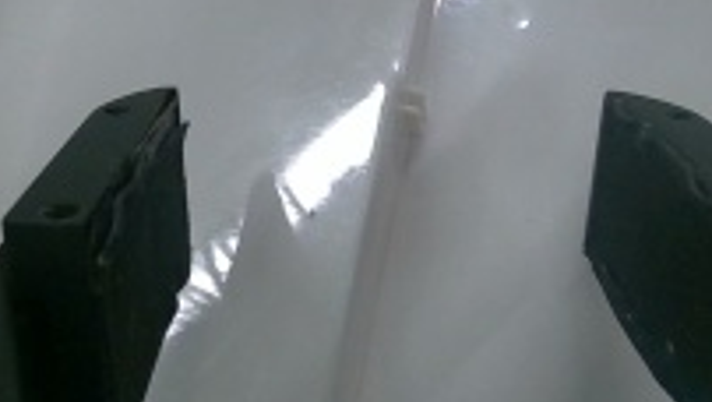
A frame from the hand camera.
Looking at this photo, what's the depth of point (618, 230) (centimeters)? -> 9.6
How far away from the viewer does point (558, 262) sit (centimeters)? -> 12.6
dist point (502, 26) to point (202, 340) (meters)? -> 0.074
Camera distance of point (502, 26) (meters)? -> 0.133
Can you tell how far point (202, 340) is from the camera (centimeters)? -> 12.7
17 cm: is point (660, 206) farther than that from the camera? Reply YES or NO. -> NO.
